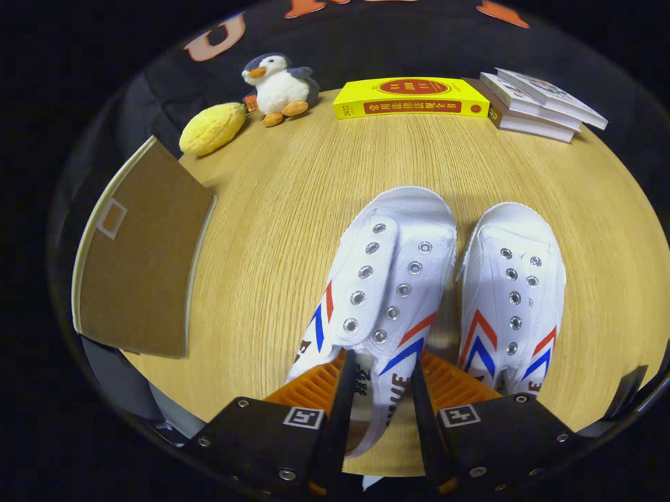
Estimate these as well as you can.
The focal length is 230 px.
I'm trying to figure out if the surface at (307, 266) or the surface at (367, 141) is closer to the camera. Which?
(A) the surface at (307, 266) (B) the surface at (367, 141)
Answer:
(A) the surface at (307, 266)
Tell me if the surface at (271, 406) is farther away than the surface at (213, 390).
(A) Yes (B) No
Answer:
(B) No
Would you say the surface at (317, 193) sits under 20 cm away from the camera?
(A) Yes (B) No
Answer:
(B) No
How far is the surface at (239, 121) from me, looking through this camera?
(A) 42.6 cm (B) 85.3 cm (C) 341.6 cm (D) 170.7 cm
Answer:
(A) 42.6 cm
